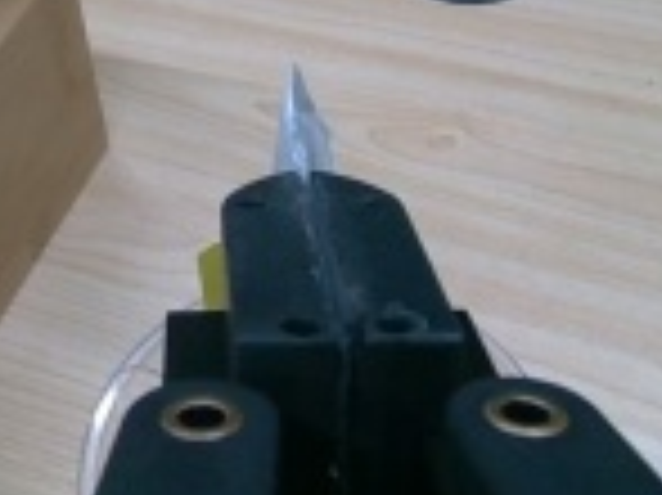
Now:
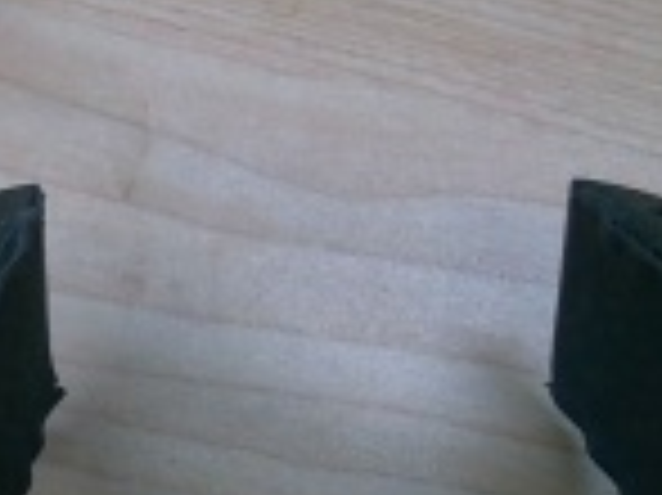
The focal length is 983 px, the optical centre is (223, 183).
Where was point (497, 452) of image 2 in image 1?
out of view
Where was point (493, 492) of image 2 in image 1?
out of view
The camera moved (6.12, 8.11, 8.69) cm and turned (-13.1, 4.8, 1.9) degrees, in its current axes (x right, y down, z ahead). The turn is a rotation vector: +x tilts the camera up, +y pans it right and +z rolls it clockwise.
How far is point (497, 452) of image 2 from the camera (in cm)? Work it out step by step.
In image 1: out of view, so can't triangulate
Estimated depth ≈ 10.7 cm
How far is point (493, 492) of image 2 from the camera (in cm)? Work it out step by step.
In image 1: out of view, so can't triangulate
Estimated depth ≈ 10.5 cm
